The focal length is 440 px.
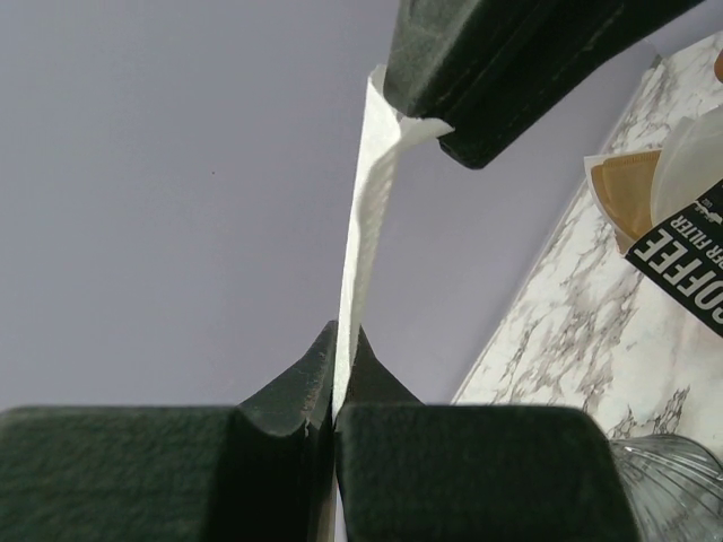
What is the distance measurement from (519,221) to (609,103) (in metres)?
0.28

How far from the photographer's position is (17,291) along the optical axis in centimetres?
55.4

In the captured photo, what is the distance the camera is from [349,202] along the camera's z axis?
66.1 cm

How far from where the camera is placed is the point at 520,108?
0.08 meters

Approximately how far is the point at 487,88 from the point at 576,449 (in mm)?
61

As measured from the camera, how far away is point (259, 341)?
640mm

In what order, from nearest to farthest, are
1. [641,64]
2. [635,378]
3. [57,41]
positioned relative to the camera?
[635,378] → [57,41] → [641,64]

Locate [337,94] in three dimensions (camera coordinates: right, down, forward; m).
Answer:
(-0.041, -0.266, 0.644)

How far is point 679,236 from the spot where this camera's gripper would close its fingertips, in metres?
0.33

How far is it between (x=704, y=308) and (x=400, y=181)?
0.43 metres

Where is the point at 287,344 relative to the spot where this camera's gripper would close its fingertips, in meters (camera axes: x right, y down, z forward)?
(-0.107, 0.082, 0.502)

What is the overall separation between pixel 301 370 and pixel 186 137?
58.0cm

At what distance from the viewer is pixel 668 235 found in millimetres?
350

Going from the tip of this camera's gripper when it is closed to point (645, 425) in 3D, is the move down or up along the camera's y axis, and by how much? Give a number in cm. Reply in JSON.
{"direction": "down", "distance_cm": 12.1}

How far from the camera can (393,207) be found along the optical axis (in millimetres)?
691

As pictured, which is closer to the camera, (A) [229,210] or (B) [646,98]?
(A) [229,210]

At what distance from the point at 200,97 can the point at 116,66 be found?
0.11m

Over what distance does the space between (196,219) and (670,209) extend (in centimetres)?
54.0

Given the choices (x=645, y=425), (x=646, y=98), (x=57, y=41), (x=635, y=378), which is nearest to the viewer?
(x=645, y=425)

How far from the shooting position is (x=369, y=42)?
0.65m

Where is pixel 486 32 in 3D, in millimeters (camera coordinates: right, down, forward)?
(18, -36, 64)

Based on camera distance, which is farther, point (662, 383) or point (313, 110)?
point (313, 110)

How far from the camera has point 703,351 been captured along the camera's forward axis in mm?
403

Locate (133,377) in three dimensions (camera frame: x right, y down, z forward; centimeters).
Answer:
(-31.4, 13.8, 59.7)

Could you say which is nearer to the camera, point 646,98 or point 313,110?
point 313,110

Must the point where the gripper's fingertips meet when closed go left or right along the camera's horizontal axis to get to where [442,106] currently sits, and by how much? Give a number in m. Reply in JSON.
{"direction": "right", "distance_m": 0.019}

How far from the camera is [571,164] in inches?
30.27
